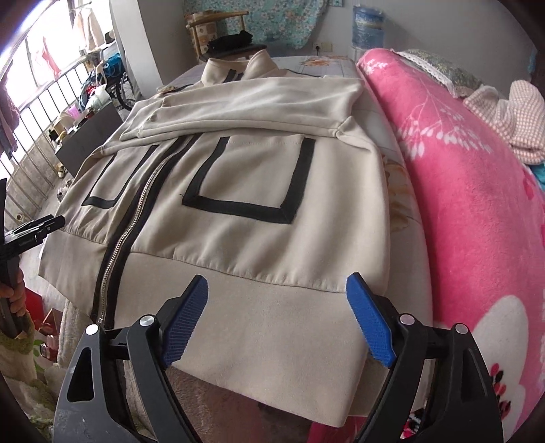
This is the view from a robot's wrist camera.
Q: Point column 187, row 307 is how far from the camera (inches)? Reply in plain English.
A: Looking through the camera, point column 187, row 307 is about 3.4 inches away.
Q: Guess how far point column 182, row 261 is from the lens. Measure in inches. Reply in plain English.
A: From the lens, point column 182, row 261 is about 6.4 inches away.
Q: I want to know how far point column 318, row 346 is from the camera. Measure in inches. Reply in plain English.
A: The camera sees point column 318, row 346 at a depth of 4.5 inches.
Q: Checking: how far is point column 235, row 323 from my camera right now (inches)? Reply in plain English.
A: Measured from the camera, point column 235, row 323 is 5.2 inches away.
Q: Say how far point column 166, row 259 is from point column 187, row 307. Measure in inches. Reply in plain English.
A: Point column 166, row 259 and point column 187, row 307 are 3.8 inches apart.
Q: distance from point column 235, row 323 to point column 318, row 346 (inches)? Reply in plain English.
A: Taking depth into account, point column 235, row 323 and point column 318, row 346 are 2.3 inches apart.
